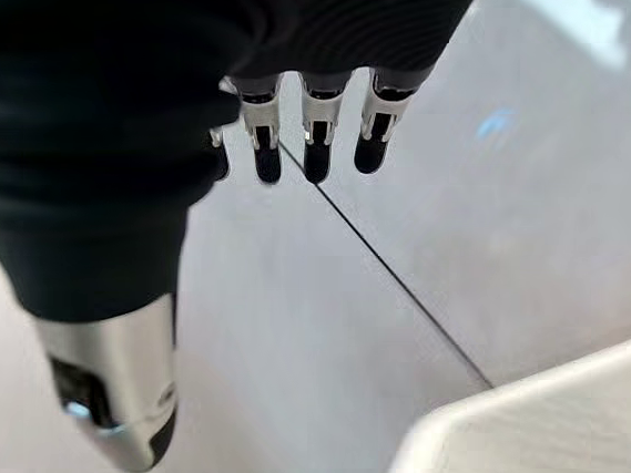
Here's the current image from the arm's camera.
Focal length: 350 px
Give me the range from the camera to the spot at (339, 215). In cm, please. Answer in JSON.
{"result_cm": 52.4}

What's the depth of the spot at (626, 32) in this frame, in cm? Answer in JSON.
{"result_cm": 36.3}

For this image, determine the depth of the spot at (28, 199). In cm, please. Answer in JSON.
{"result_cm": 4.5}

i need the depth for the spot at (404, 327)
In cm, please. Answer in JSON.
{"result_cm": 49.6}

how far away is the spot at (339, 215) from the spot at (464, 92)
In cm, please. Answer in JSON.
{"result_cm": 21.3}

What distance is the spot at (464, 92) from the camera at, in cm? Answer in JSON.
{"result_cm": 43.3}

